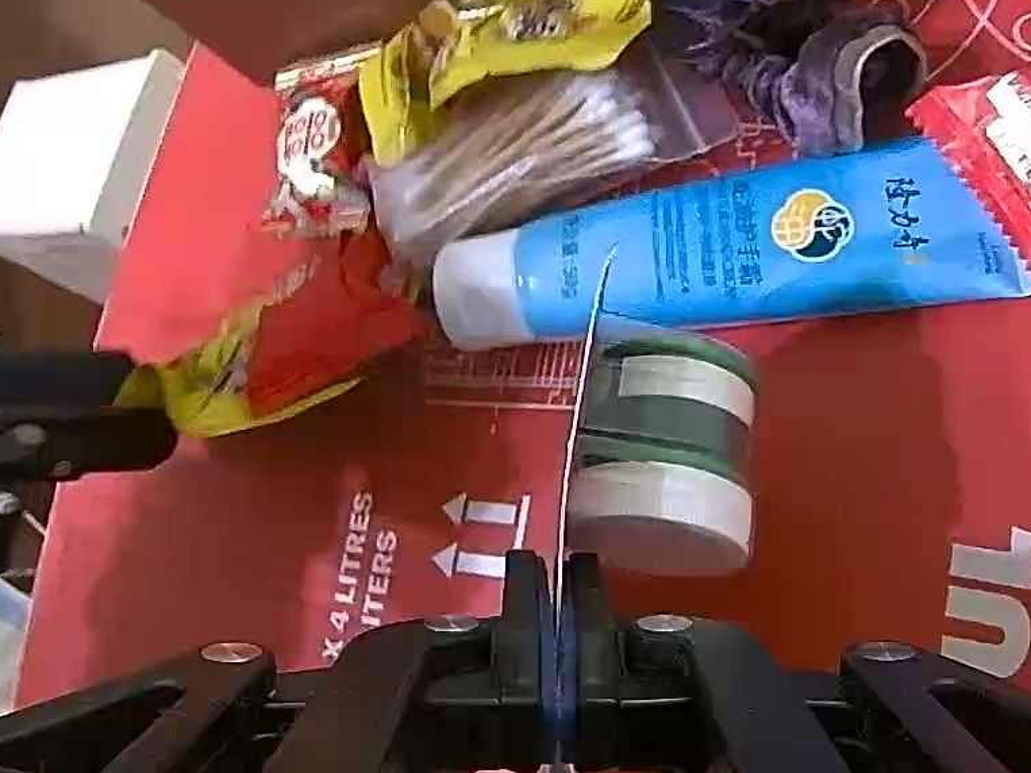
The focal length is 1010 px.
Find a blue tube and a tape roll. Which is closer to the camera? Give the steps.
Blue tube: pixel (731, 246), depth: about 21.4 cm
Tape roll: pixel (670, 456), depth: about 14.0 cm
Depths: 14.0 < 21.4
Closer to the camera: tape roll
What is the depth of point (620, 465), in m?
0.139
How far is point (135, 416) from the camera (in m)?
0.246
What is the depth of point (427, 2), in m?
0.302
